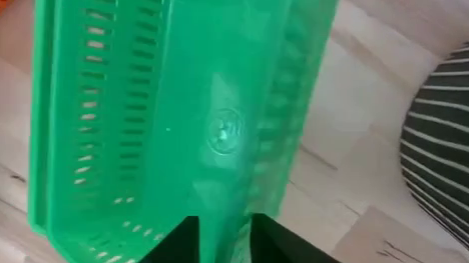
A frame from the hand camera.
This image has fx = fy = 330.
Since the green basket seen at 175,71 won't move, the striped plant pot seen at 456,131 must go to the left in the image to meet it.
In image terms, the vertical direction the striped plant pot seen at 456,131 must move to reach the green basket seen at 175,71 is up.
